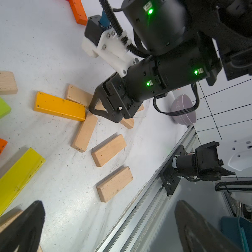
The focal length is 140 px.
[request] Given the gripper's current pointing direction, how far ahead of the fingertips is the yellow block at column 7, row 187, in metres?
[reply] It's 0.064m.
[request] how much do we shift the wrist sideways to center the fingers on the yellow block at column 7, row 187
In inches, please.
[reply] About 4.9in left, I think.
